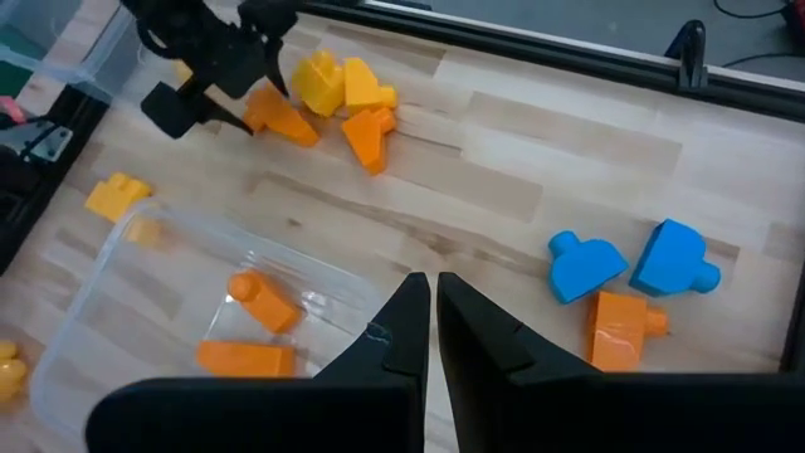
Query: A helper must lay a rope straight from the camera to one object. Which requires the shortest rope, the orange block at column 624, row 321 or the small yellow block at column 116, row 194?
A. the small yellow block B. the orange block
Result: B
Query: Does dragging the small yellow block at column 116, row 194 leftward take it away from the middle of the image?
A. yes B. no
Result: A
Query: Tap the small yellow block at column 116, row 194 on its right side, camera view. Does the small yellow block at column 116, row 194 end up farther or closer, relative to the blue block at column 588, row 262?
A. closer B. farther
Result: B
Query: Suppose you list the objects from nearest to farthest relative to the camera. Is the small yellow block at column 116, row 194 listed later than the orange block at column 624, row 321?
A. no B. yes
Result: B
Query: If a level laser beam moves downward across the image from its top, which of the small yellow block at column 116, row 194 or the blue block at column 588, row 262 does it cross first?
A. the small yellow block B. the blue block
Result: A
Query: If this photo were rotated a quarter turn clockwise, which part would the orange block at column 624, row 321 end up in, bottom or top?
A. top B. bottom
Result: B
